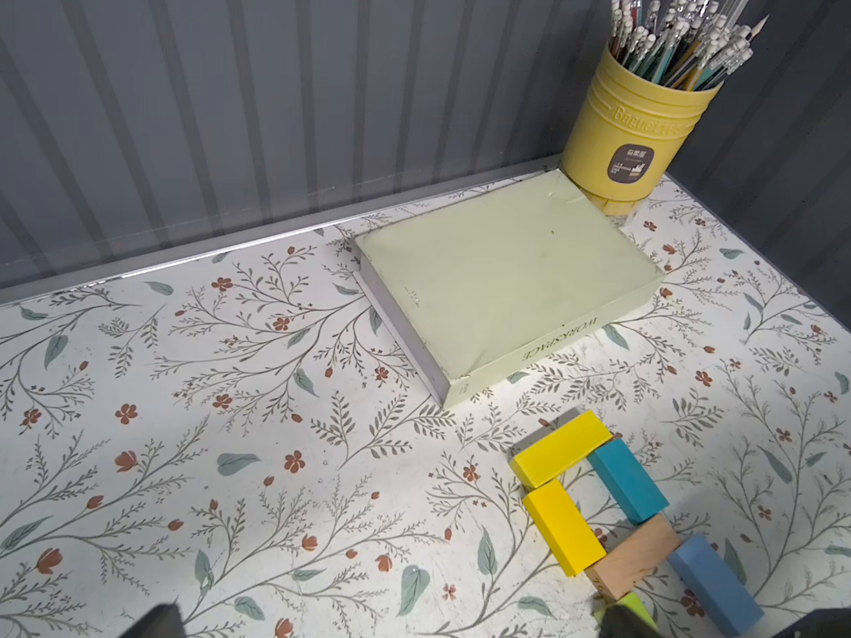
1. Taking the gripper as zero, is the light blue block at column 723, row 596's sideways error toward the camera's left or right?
Right.
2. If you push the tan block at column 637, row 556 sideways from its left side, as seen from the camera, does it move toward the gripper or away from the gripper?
Away from the gripper.
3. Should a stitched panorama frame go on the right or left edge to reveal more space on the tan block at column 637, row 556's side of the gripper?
Right.
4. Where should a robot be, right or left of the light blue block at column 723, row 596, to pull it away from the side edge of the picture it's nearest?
Left.
